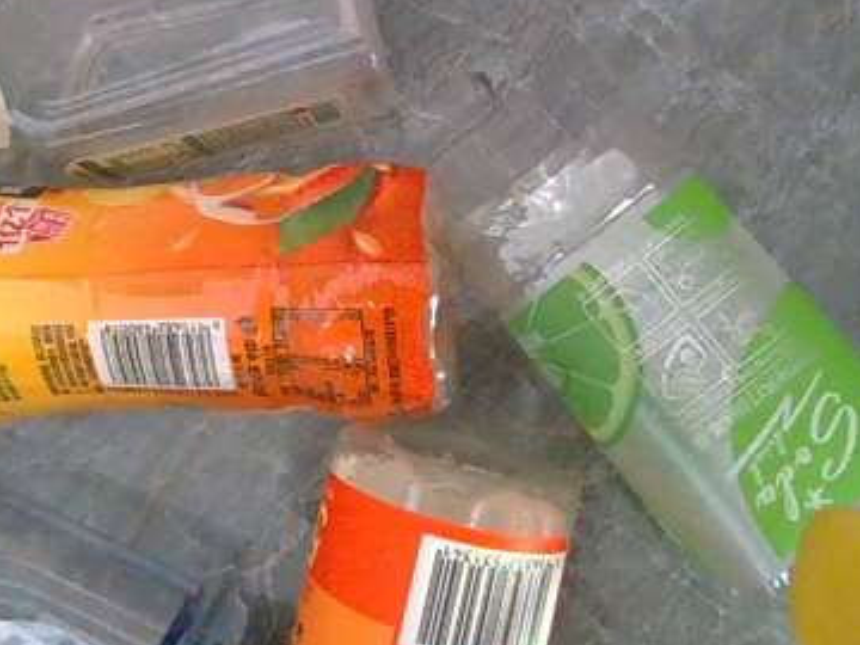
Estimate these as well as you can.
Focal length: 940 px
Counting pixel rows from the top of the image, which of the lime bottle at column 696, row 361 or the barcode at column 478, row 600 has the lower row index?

the lime bottle

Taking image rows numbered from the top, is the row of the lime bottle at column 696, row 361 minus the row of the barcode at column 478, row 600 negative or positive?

negative

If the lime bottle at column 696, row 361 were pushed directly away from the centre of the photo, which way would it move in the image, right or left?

right

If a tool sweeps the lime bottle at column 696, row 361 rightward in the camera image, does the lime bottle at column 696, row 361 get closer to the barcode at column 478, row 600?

no

